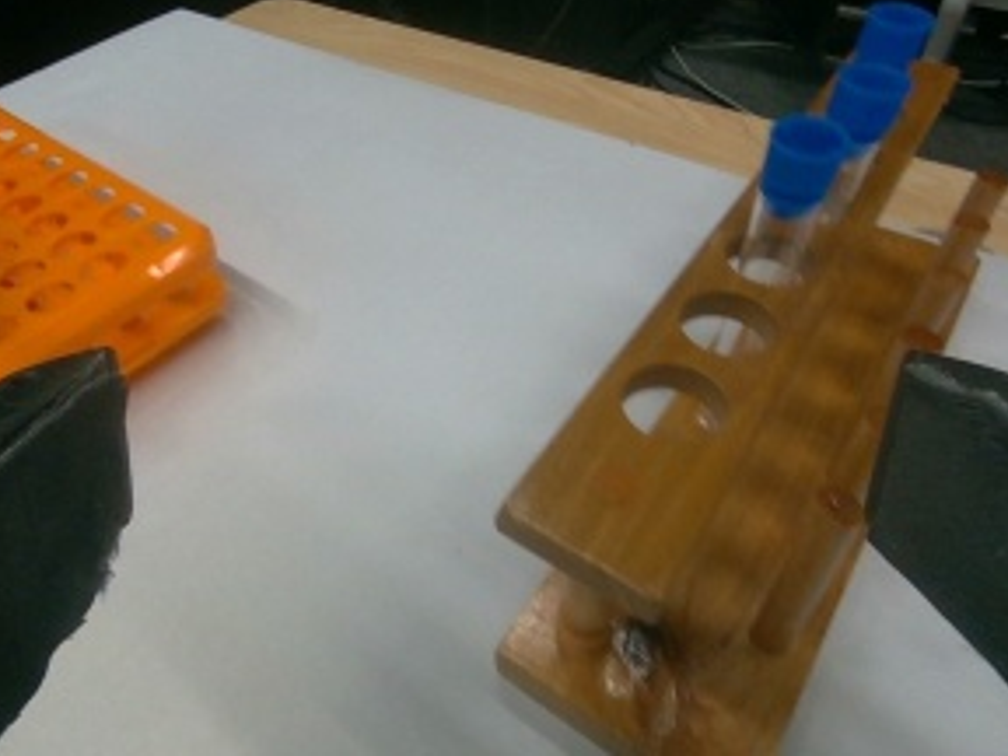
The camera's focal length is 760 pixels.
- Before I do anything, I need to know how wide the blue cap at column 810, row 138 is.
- ~14 millimeters
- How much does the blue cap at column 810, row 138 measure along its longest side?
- ~22 millimeters
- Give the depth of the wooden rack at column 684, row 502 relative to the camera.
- ~148 millimeters
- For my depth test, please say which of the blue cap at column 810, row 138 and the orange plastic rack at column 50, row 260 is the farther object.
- the orange plastic rack
